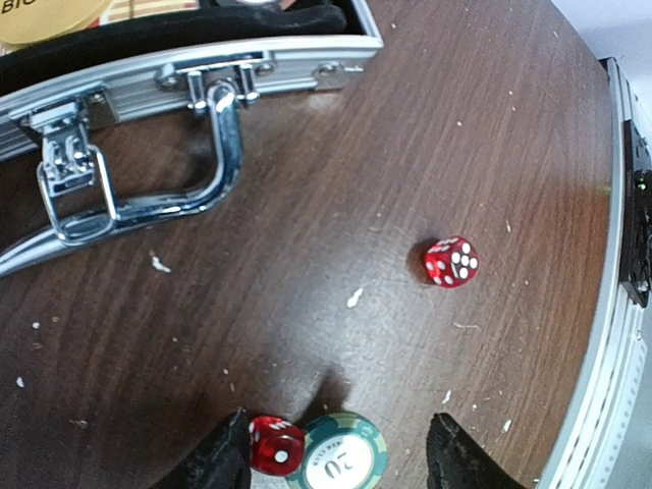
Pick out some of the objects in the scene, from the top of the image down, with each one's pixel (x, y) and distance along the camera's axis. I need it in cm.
- red die: [451, 263], 12.4 cm
- red die: [277, 444], 9.4 cm
- green poker chip: [344, 450], 10.6 cm

